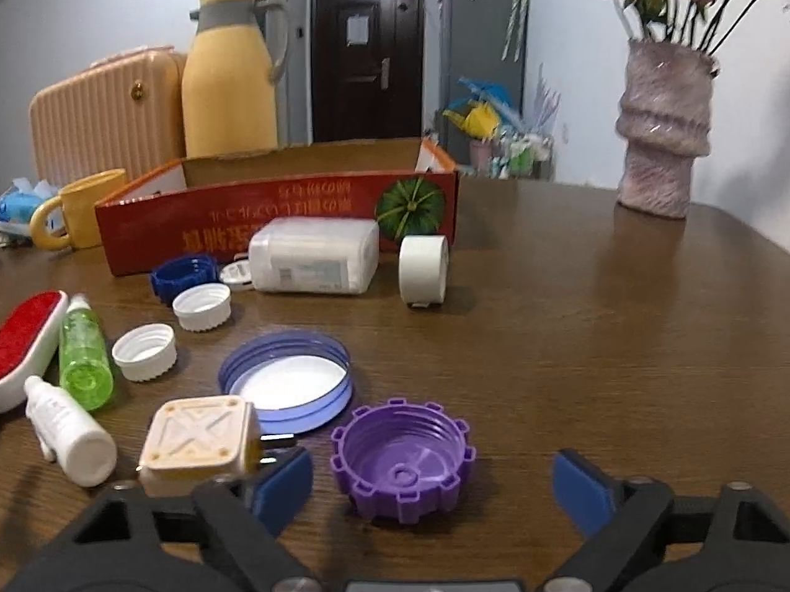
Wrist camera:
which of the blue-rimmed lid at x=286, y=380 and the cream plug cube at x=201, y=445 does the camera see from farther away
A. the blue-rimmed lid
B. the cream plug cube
A
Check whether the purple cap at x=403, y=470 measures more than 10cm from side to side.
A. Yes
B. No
B
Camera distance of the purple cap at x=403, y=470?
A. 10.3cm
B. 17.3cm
B
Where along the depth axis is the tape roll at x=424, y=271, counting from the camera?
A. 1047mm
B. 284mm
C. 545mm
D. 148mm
B
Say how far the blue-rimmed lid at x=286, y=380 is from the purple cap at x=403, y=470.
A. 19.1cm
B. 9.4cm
B
